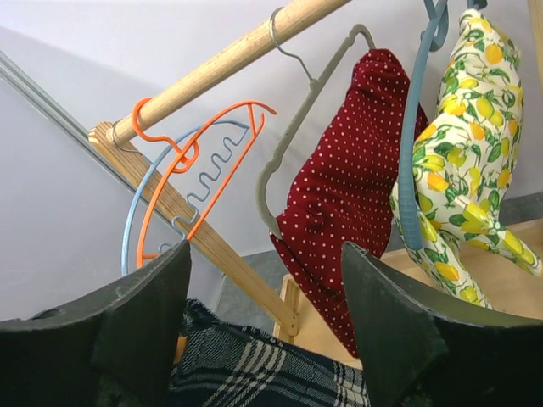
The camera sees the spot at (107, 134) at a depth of 47.3 centimeters.
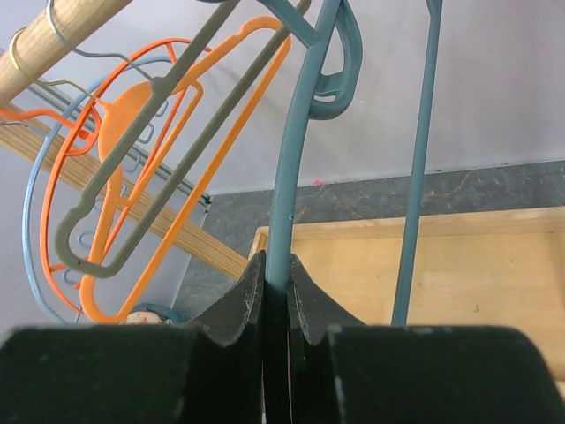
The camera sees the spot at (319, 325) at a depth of 7.5 centimeters.
